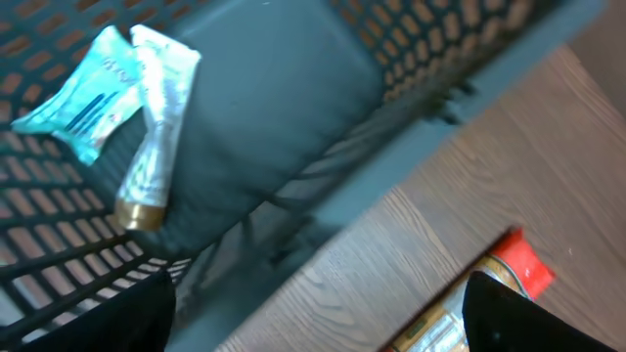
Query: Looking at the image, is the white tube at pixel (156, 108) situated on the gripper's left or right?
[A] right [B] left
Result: [B] left
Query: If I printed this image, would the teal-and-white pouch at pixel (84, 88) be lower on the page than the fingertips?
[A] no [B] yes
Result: [A] no
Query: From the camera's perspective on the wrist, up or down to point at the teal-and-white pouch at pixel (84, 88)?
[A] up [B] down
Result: [A] up
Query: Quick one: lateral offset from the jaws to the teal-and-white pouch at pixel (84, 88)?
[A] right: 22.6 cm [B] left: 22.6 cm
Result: [B] left: 22.6 cm
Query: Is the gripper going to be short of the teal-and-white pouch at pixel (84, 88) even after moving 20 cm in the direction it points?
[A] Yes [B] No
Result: [A] Yes
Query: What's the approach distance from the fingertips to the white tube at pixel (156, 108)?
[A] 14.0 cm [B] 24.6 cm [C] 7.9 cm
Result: [B] 24.6 cm
